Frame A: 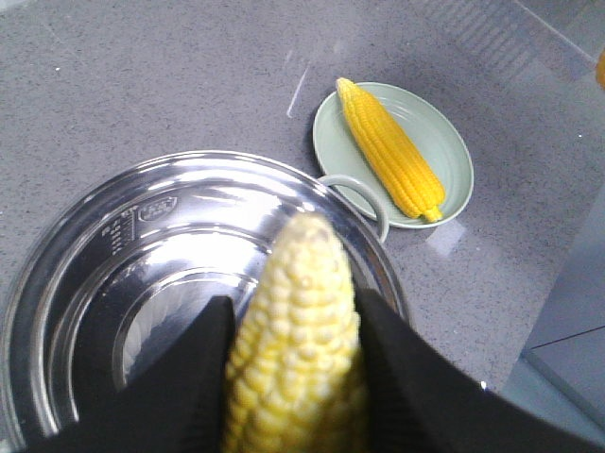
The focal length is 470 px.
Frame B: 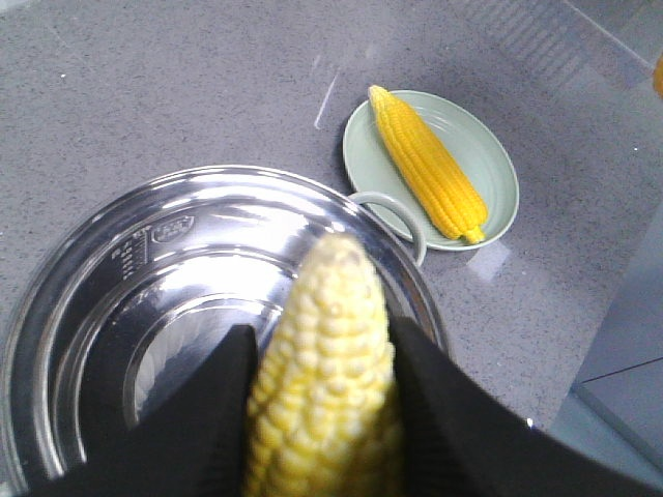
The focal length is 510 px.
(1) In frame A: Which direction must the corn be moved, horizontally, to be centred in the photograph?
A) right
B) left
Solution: B) left
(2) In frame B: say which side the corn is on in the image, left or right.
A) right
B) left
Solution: A) right
